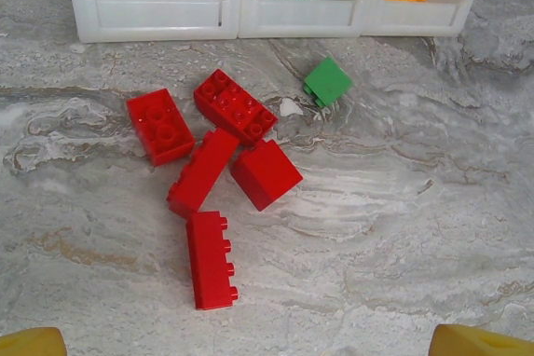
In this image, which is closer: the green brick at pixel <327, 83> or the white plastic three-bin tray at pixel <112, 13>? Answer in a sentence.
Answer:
Looking at the green brick at pixel <327, 83> and the white plastic three-bin tray at pixel <112, 13>, what sits nearer the lens is the white plastic three-bin tray.
